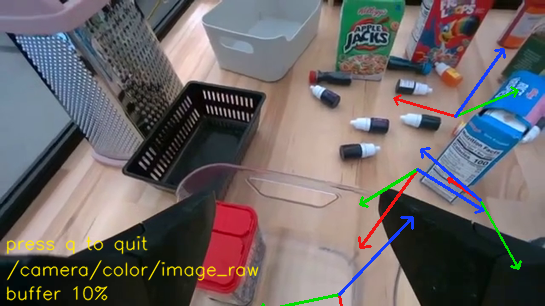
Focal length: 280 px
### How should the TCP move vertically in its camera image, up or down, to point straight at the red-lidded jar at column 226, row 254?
down

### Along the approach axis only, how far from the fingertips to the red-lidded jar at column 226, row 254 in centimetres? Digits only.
6.8

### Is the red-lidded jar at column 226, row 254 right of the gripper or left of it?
left

